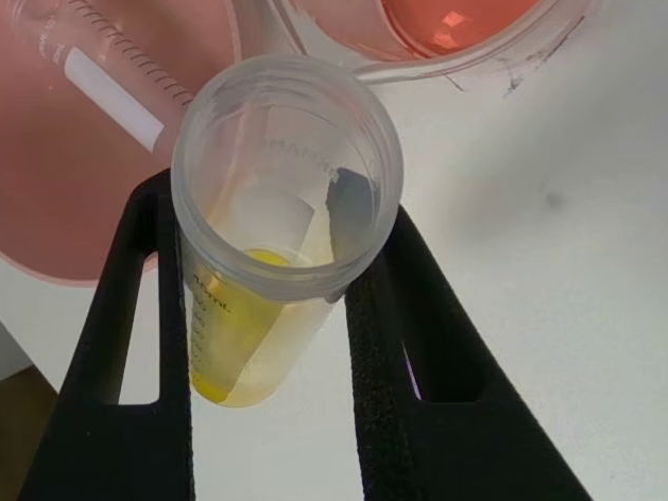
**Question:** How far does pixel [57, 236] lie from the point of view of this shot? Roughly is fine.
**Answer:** About 27 centimeters.

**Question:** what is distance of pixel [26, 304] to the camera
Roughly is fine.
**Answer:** 36 centimeters, roughly.

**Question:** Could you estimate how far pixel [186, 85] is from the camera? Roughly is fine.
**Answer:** 28 centimeters or so.

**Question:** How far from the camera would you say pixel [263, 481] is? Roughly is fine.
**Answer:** That's 33 centimeters.

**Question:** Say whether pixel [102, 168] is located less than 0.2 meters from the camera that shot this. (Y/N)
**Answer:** N

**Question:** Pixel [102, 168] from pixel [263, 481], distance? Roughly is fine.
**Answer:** It's about 17 centimeters.

